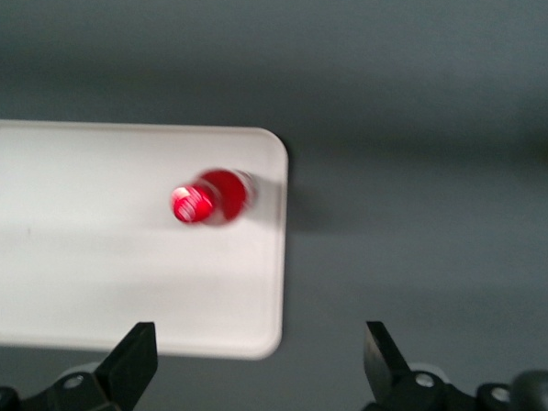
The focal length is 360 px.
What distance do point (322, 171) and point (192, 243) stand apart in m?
0.174

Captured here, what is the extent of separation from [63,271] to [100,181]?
0.388 feet

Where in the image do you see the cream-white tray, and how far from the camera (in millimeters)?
(92, 262), 421 millimeters

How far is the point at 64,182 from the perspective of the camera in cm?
41.4

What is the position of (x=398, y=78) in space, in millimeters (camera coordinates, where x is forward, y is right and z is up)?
(397, 141, 144)

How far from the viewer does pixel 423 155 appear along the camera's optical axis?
403mm

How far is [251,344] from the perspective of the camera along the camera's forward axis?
0.424 meters

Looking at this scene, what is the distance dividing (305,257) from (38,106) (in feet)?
1.165

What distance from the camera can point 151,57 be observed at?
0.401 metres

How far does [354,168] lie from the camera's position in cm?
40.6

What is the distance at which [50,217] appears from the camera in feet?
1.370

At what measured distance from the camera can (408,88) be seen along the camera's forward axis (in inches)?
15.64

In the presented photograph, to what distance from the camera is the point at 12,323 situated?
0.430m

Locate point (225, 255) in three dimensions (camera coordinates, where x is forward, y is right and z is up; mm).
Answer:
(417, -57, -59)

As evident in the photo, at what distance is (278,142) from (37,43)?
0.297 m

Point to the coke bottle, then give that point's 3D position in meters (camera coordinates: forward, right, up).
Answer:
(211, 200), at (0.237, -0.042, 0.003)
